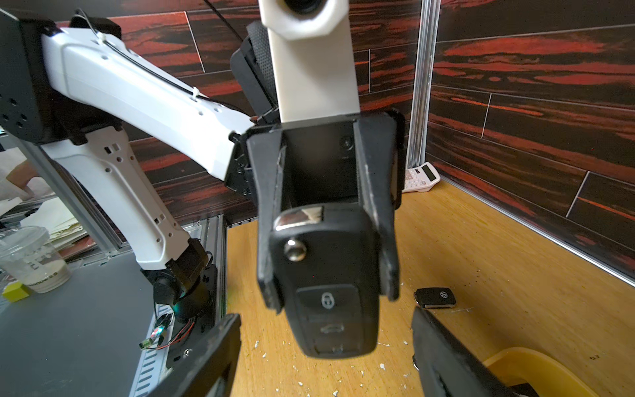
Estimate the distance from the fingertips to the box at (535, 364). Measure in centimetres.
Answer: 36.2
